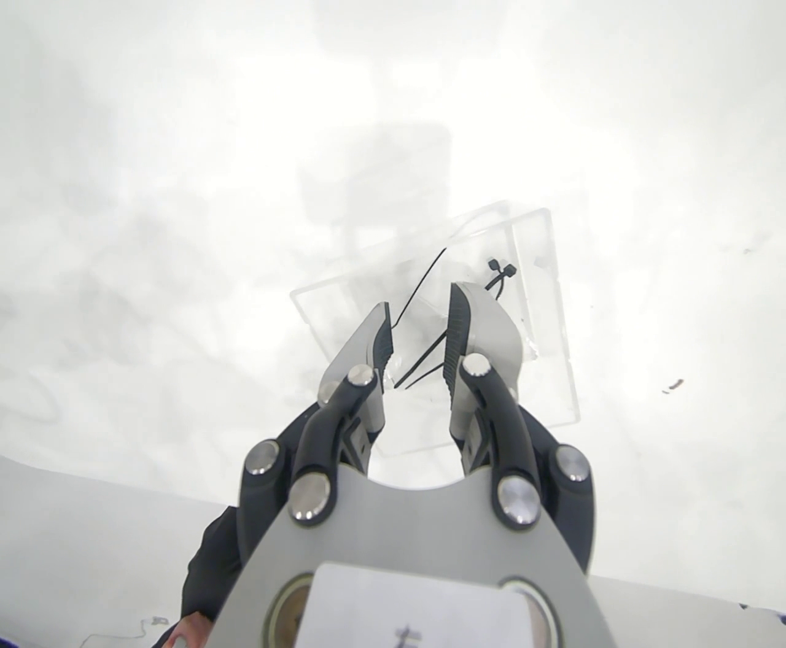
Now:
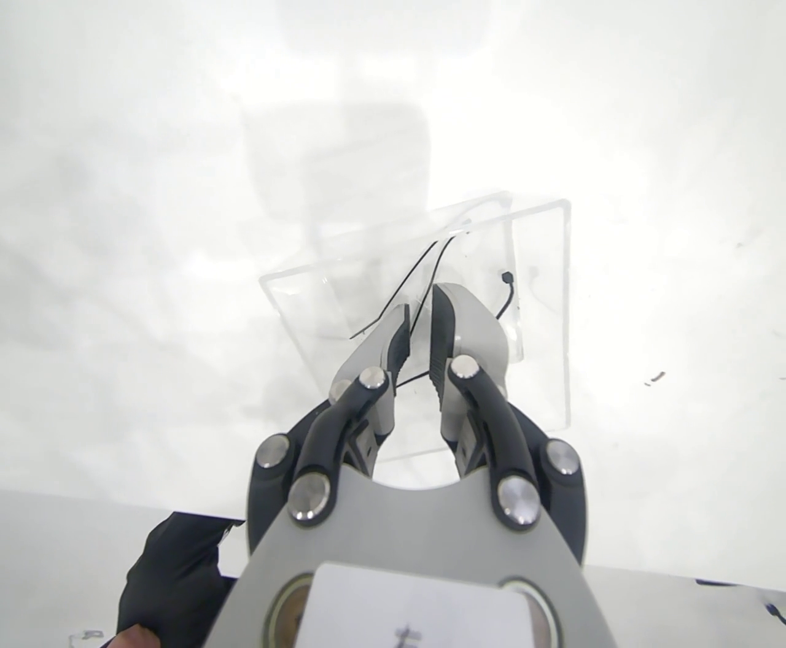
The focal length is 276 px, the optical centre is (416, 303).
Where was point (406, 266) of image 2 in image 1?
[419, 275]
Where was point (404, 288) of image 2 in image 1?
[418, 296]
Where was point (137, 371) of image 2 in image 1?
[195, 378]
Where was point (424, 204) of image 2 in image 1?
[431, 218]
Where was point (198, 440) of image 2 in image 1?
[245, 440]
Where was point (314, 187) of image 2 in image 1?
[334, 211]
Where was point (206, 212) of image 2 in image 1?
[246, 240]
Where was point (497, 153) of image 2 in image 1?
[494, 166]
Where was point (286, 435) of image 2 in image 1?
on the gripper
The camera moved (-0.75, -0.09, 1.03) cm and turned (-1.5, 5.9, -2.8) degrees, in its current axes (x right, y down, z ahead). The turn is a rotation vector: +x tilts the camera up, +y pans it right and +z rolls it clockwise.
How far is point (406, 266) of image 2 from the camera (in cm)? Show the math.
In image 1: (419, 275)
Lens distortion: small
Without the rotation = (419, 275) rotated by (1.5, -5.9, 2.8) degrees = (392, 267)
Shift in x = 392 - 406 = -14 px
Pixels from centre = 392 - 416 = -24 px
Depth = (focal length × move right - pixels from centre × move ahead) / shift = (276 × (-0.75) - (-24) × 1.03) / (-14) = (-207 - (-24.72)) / (-14) = -182.28 / (-14) = 13.0 cm
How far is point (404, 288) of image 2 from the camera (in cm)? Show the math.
In image 1: (418, 296)
Lens distortion: small
Without the rotation = (418, 296) rotated by (1.5, -5.9, 2.8) degrees = (390, 288)
Shift in x = 390 - 404 = -14 px
Pixels from centre = 390 - 416 = -26 px
Depth = (focal length × move right - pixels from centre × move ahead) / shift = (276 × (-0.75) - (-26) × 1.03) / (-14) = (-207 - (-26.78)) / (-14) = -180.22 / (-14) = 12.9 cm
